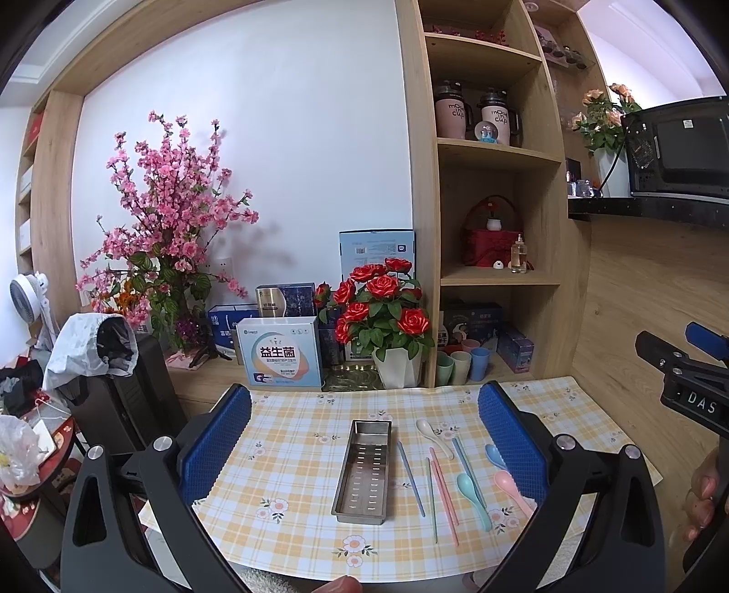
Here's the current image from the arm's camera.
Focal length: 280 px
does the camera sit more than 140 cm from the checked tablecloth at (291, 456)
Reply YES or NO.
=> NO
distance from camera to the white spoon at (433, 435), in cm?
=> 62.6 cm
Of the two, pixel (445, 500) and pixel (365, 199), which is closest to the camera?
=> pixel (445, 500)
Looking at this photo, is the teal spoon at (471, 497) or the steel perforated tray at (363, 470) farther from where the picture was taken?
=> the steel perforated tray
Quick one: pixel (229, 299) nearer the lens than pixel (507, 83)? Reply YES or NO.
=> NO
